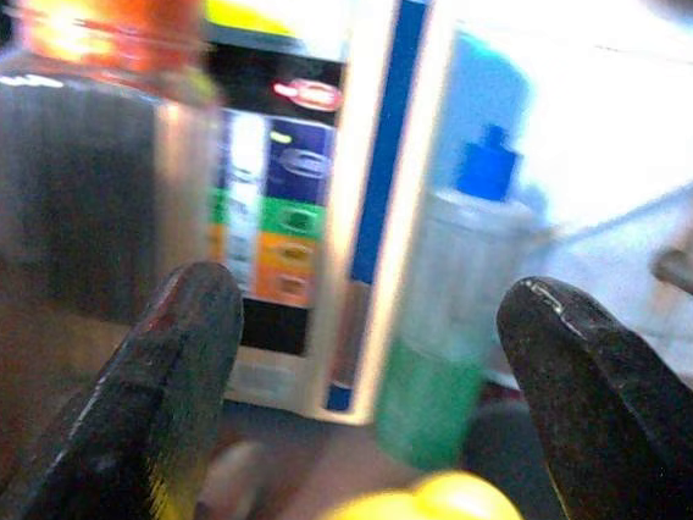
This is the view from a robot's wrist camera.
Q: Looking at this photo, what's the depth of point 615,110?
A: 0.403 m
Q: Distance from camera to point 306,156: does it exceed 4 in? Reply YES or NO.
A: YES
